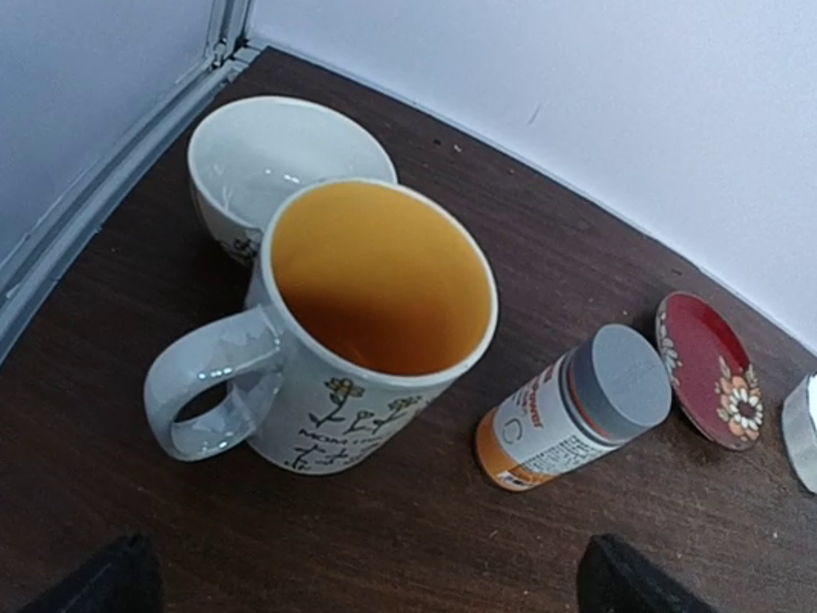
For the bottle to be centred across the width of the image, it must move to the left.
Horizontal move in the image needed to bring the bottle to the cream mug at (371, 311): left.
